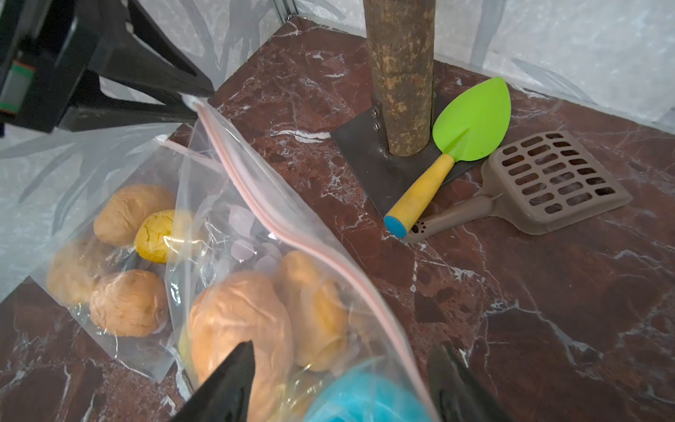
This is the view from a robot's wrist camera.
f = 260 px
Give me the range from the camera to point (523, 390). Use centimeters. 20.3
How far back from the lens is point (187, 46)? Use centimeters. 45.2
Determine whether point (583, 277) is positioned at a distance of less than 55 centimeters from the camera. Yep.
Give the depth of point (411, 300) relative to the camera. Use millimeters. 248
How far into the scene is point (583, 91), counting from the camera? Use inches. 11.6
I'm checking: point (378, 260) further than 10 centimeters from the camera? Yep.
